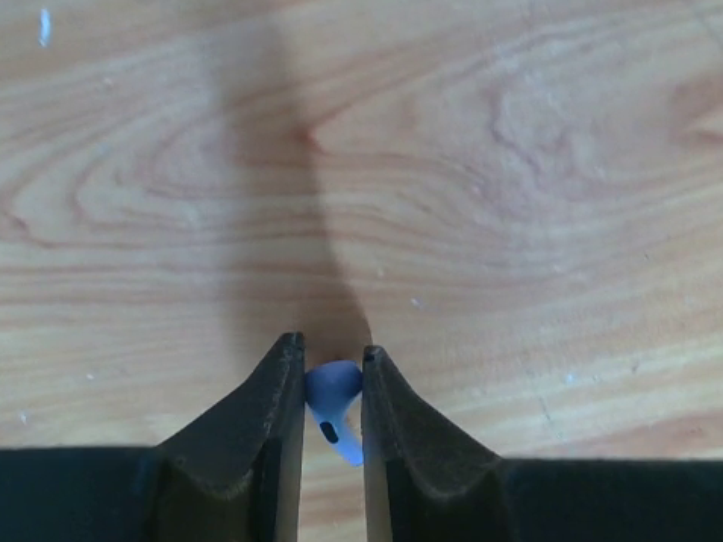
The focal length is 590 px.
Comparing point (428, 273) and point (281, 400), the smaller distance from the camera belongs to point (281, 400).
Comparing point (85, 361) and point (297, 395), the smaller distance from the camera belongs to point (297, 395).
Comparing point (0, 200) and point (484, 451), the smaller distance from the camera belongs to point (484, 451).
